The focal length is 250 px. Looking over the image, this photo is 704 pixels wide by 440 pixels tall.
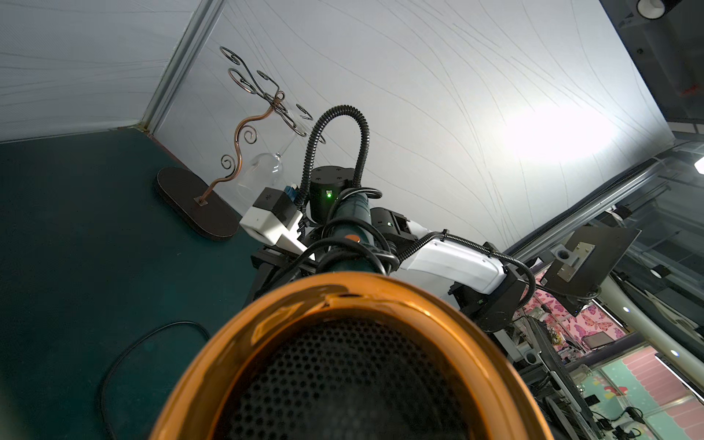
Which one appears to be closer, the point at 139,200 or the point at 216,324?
the point at 216,324

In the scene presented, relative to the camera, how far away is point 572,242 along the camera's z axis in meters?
0.73

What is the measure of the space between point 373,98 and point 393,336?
64.6 cm

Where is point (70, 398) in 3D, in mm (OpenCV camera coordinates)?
(-329, 206, 292)

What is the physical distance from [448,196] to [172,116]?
809 mm

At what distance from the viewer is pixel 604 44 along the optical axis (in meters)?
0.56

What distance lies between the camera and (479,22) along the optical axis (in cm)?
56.2

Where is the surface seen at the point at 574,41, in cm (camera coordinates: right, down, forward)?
(51.6, -36.5, 56.1)

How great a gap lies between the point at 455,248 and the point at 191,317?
46.9cm

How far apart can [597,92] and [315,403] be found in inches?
34.22

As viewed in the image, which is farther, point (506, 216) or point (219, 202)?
point (506, 216)

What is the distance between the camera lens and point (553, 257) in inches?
29.13

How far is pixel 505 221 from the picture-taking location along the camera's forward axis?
0.73 metres

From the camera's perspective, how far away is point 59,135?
1.618 ft

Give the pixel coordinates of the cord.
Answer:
(373,257)

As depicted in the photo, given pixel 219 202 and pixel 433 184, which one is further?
pixel 433 184

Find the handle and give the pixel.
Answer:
(354, 212)

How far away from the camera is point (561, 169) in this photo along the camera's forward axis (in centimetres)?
66.4

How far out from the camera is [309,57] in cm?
61.4
